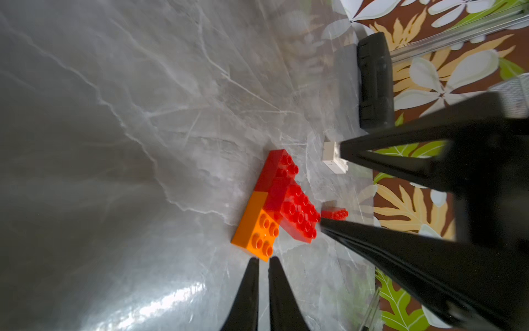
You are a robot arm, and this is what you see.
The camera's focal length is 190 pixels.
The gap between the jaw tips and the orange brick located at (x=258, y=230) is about 2.4 inches.
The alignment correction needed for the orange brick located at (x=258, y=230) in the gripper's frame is 0.2 inches to the left and 1.2 inches down.
